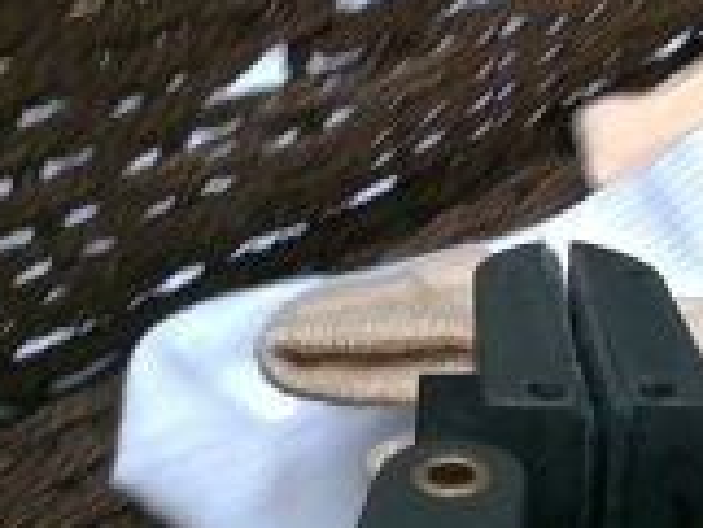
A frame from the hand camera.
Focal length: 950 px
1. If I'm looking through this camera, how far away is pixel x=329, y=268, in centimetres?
About 23.1 centimetres.
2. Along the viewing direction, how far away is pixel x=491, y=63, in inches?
About 8.8 inches.
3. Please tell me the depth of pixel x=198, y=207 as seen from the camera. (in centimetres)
About 20.7 centimetres.
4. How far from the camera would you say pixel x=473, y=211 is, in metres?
About 0.236 metres.
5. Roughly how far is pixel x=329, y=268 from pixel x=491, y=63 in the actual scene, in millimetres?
About 62 millimetres.
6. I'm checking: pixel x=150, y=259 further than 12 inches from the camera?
Nope.
